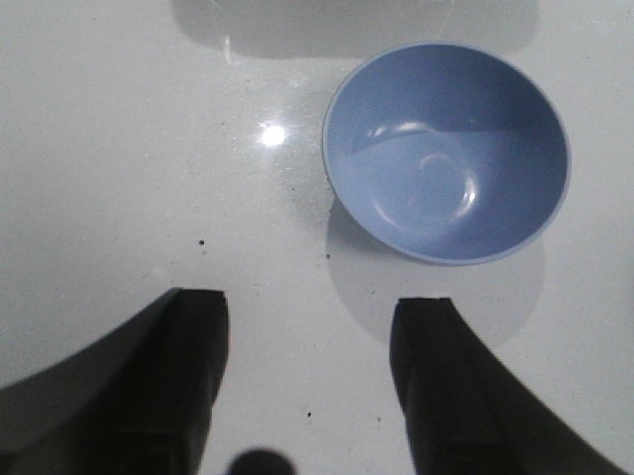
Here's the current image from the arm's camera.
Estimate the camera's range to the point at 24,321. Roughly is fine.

about 28 cm

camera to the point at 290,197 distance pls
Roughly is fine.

about 31 cm

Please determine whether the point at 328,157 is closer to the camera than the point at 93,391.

no

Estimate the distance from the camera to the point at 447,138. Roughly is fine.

about 32 cm

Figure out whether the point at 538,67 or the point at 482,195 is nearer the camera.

the point at 482,195

